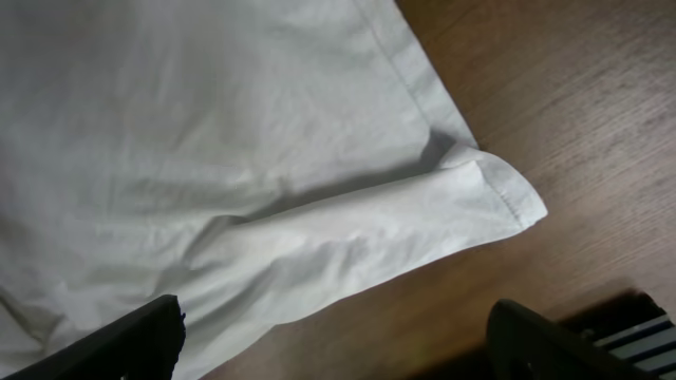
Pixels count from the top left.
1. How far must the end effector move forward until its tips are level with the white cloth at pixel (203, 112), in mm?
174 mm in the pointing direction.
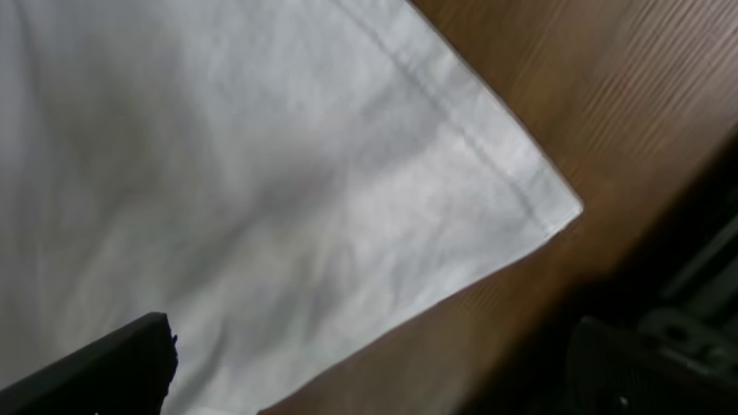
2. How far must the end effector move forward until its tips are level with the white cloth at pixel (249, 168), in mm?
125 mm in the pointing direction.
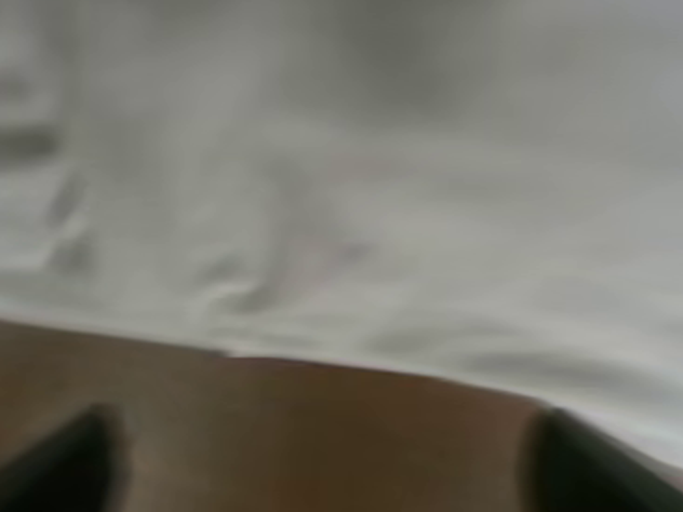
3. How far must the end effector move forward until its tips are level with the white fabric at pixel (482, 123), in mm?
84 mm in the pointing direction.
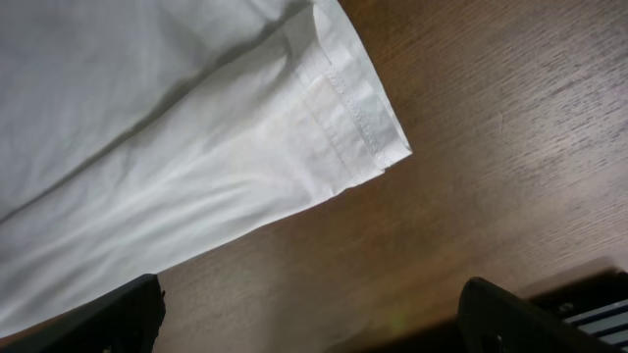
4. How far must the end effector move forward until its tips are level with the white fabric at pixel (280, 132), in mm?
146 mm in the pointing direction.
